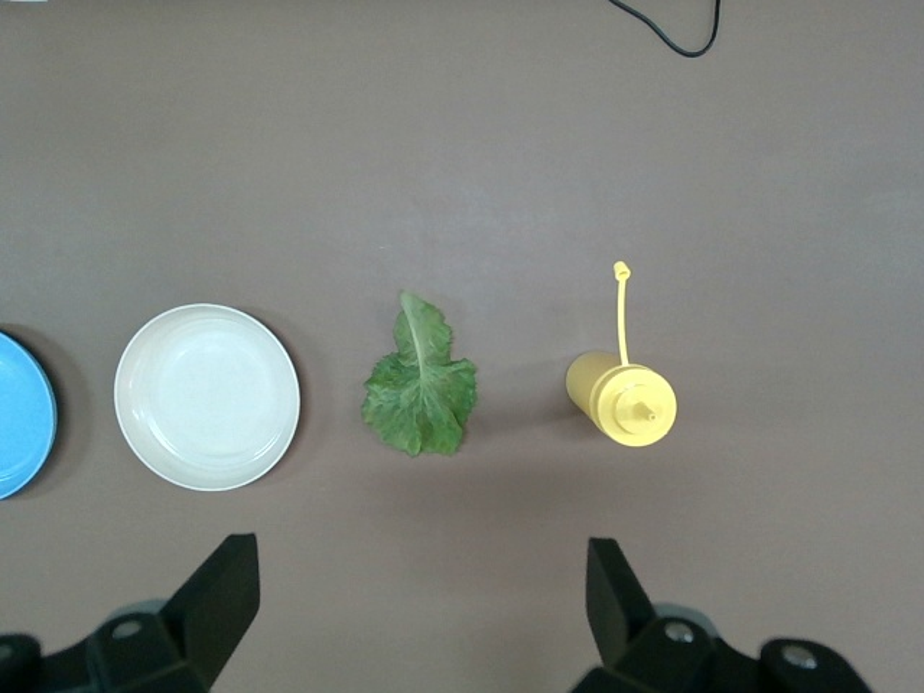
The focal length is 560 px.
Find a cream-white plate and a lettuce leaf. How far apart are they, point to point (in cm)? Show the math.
Cream-white plate: pixel (207, 381), depth ≈ 59.9 cm
Lettuce leaf: pixel (422, 393), depth ≈ 58.0 cm
Difference across the image ≈ 23.4 cm
Depth difference = 59.9 - 58.0 = 1.9 cm
Straight-line distance = √(difference across the image² + depth difference²) = √(23.4² + 1.9²) = 23.5 cm
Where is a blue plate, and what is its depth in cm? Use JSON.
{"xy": [26, 397], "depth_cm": 59.6}
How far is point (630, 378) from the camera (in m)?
0.428
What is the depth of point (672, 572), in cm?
60.5
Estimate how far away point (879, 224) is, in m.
0.570
